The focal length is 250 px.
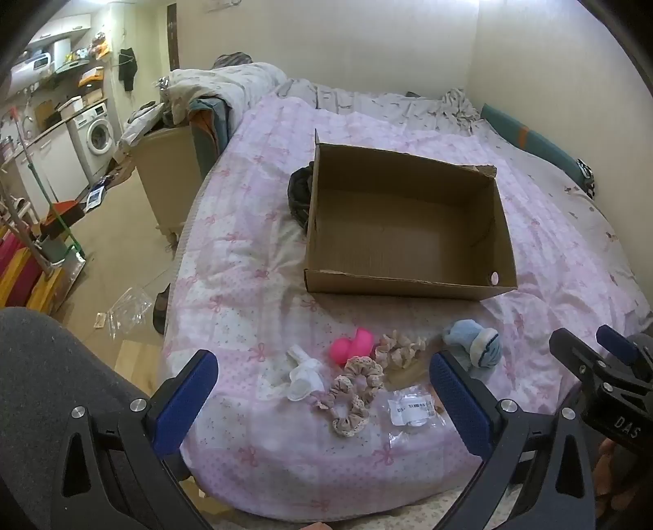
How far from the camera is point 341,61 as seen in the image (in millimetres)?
1210

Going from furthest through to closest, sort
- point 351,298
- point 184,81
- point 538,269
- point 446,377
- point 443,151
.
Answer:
point 443,151
point 184,81
point 538,269
point 351,298
point 446,377

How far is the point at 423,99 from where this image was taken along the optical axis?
4.101 feet

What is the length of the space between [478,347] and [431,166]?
25.4 centimetres

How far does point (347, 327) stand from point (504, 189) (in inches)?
26.66

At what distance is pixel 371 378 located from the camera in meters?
0.233

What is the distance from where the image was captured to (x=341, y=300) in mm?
326

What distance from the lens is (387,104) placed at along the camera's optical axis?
1089 millimetres

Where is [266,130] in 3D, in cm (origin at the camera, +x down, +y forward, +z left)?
(-40.6, 59.6, 15.8)

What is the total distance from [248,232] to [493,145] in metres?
1.305

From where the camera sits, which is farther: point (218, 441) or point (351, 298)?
point (351, 298)

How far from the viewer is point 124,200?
1367 mm

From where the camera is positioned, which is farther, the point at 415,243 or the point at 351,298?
the point at 415,243

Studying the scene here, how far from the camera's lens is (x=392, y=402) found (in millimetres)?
232

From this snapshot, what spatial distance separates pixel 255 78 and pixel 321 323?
1022 mm

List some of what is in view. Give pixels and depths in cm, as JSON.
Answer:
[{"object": "pink soft toy", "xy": [353, 345], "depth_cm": 25.7}, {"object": "dark cloth", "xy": [299, 194], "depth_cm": 42.5}, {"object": "white sock", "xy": [301, 373], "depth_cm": 22.4}, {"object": "beige bin", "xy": [171, 179], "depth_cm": 76.6}, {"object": "label", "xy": [412, 410], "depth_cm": 21.9}]

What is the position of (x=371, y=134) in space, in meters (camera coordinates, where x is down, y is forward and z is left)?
(-0.456, 0.702, -0.151)

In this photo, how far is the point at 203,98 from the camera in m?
0.432
